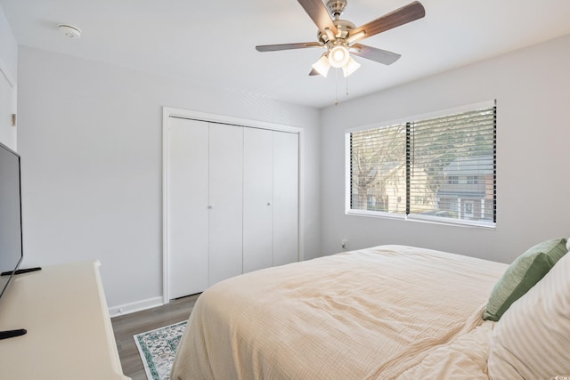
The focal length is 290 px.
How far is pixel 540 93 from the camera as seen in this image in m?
2.40

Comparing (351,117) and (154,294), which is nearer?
(154,294)

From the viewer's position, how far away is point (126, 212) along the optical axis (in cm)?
288

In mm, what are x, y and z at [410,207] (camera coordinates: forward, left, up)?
(3416, -1481, -211)

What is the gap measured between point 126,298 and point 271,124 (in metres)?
2.63

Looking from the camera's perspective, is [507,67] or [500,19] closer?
[500,19]

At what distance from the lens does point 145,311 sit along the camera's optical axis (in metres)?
2.90

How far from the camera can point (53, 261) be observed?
255 centimetres

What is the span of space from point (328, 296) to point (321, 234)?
3001 mm

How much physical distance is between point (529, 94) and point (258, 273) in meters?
2.69

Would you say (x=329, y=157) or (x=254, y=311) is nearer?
(x=254, y=311)

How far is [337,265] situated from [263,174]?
2.11 m

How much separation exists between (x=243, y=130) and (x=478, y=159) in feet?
8.62

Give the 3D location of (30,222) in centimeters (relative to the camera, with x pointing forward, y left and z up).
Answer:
(246, 216, -27)

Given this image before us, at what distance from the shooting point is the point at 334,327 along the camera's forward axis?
3.90 feet

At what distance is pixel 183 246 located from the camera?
325 centimetres

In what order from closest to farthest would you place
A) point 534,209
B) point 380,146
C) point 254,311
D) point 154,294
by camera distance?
point 254,311 → point 534,209 → point 154,294 → point 380,146

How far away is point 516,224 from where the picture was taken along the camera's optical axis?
8.35 ft

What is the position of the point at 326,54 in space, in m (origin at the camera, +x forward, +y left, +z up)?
(1.91, -0.27, 0.89)

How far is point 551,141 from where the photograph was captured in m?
2.36

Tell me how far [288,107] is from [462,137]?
2213mm

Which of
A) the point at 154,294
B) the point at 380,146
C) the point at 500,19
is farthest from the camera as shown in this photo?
the point at 380,146

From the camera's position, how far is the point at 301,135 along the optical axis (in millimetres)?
4258
